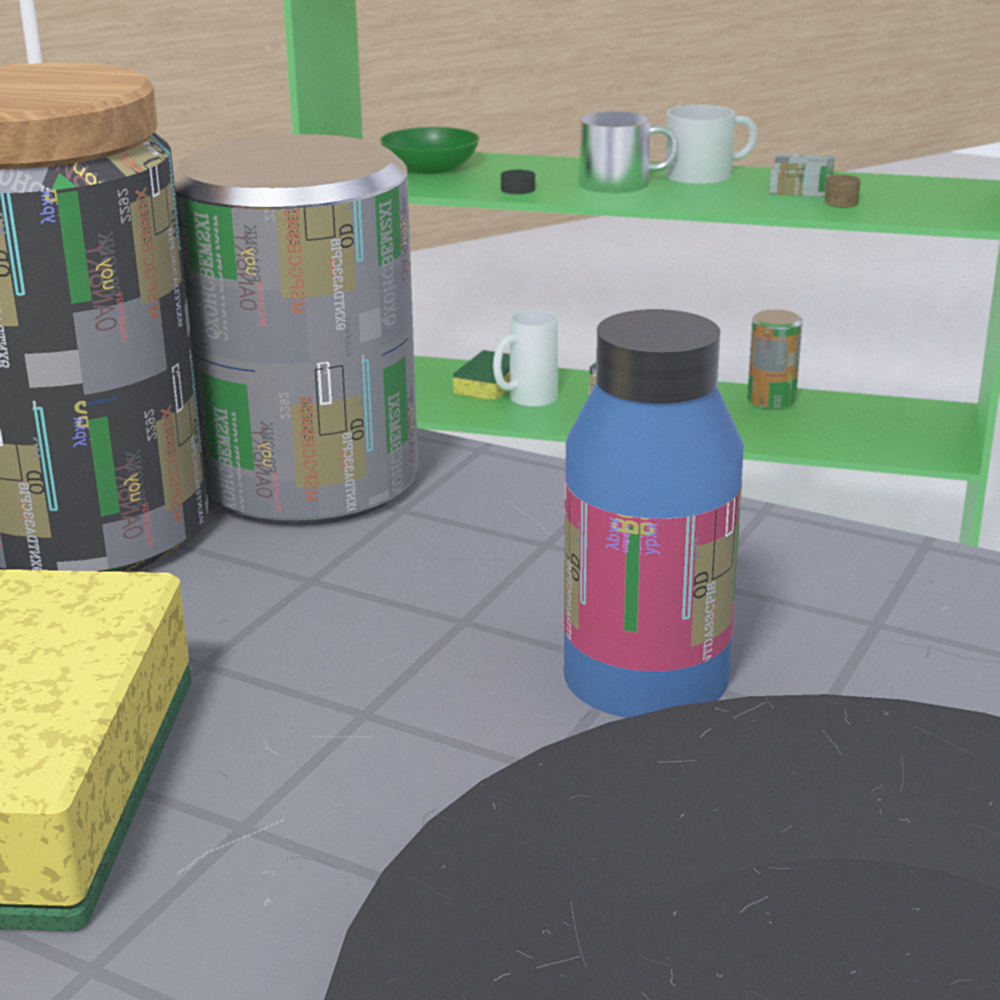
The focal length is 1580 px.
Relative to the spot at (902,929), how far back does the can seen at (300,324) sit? ~142 mm.
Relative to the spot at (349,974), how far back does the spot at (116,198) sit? ~127 mm.
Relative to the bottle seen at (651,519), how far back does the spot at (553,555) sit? ~106 mm.
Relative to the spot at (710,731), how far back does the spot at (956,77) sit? ~4111 mm.
